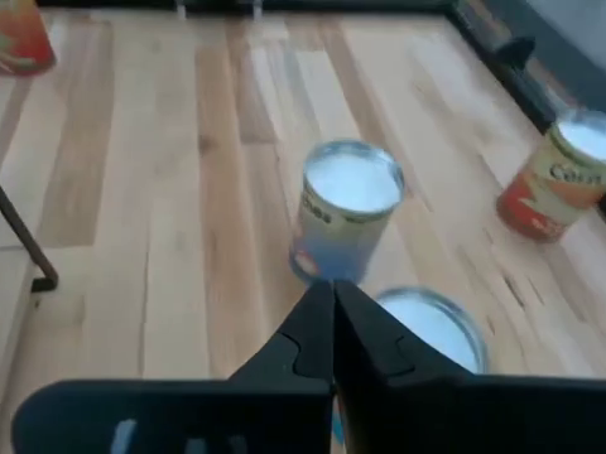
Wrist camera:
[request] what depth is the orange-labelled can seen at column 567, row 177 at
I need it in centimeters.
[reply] about 34 centimetres
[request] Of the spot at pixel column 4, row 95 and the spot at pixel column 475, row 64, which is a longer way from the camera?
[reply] the spot at pixel column 475, row 64
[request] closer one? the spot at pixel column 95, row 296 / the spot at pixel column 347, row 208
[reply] the spot at pixel column 347, row 208
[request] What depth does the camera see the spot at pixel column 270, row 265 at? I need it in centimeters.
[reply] about 34 centimetres
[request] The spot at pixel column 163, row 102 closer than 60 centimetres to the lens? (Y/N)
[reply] Y
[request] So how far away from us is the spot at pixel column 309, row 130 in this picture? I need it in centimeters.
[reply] about 45 centimetres
